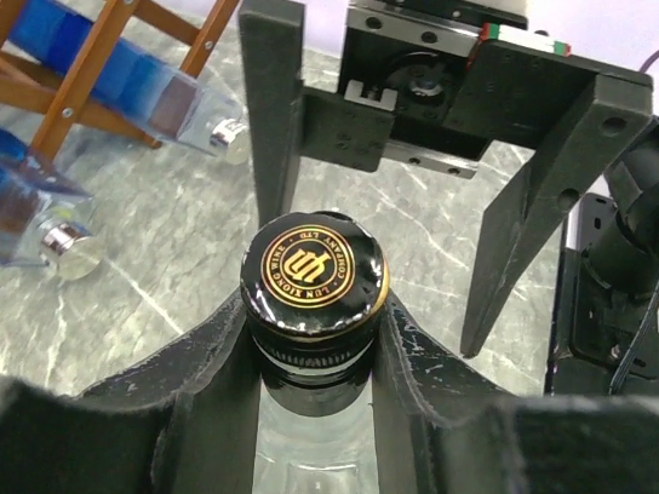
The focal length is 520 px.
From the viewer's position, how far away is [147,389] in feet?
0.268

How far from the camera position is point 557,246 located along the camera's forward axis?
1.613 feet

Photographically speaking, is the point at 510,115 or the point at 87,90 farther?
the point at 87,90

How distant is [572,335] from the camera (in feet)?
1.379

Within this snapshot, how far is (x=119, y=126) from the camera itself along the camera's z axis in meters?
0.490

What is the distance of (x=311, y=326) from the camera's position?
0.327 ft

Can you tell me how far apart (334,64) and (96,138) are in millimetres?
301

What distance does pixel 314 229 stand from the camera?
0.111 m

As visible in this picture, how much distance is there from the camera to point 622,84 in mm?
167

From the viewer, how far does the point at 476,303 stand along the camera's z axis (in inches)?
9.05

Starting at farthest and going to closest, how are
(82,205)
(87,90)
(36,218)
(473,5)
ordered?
(87,90) → (82,205) → (36,218) → (473,5)

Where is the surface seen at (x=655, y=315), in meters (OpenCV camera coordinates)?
(0.275, 0.058, 0.430)

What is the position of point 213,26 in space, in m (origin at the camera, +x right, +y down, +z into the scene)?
(-0.112, -0.215, 0.504)

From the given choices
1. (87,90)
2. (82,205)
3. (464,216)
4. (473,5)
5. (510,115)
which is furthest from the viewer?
(464,216)

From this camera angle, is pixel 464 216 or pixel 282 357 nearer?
pixel 282 357

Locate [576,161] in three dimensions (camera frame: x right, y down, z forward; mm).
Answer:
(89, -31, 184)

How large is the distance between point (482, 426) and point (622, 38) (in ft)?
2.264

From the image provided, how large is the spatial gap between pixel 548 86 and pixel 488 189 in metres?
0.367

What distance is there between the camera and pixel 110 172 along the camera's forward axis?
0.507 metres

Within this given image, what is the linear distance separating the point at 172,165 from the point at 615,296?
428mm

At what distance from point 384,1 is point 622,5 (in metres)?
0.522

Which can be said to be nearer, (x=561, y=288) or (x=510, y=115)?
(x=510, y=115)

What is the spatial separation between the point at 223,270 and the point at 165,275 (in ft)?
0.155
